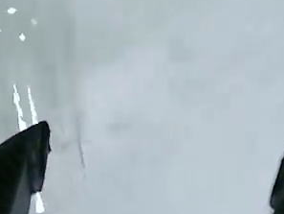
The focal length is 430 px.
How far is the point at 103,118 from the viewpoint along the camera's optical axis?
209 millimetres

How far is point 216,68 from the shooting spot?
0.642 ft

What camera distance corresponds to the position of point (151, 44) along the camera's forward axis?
0.625 ft

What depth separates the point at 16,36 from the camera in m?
0.19

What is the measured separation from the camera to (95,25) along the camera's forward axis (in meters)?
0.19

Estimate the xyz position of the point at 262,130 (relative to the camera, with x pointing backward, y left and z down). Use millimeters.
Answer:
(-210, -55, 10)

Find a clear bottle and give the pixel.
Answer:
(14,75)

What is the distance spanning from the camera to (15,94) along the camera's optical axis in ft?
0.68

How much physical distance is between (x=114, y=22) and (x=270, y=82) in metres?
0.07

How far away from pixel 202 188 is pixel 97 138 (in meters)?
0.06

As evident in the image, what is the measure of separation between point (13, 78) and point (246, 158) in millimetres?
119

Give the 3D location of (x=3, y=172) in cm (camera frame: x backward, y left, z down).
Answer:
(-10.8, 3.6, 1.7)

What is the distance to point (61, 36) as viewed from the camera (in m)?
0.19

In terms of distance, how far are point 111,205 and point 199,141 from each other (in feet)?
0.20

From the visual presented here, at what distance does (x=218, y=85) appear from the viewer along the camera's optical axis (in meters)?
0.20
